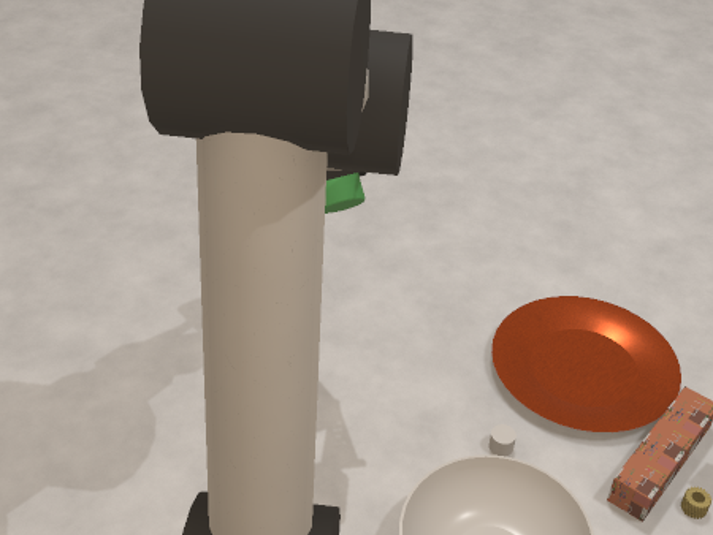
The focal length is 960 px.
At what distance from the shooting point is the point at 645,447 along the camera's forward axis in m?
1.017

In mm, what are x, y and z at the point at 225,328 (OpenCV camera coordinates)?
(-85, 40, 631)

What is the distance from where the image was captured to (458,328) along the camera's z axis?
1.208 m

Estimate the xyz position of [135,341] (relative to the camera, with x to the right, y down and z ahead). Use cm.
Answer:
(-26.7, 8.9, 117.5)

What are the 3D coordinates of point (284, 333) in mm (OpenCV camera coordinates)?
(-47, 43, 630)

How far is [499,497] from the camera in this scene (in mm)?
992

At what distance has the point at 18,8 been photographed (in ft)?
6.027

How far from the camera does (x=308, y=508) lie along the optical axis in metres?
0.736

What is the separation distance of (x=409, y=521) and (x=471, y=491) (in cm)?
8.5

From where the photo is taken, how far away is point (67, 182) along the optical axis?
1419mm

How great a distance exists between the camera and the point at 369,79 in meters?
0.672

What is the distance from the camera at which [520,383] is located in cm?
112.1

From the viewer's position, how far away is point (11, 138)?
150.2 centimetres
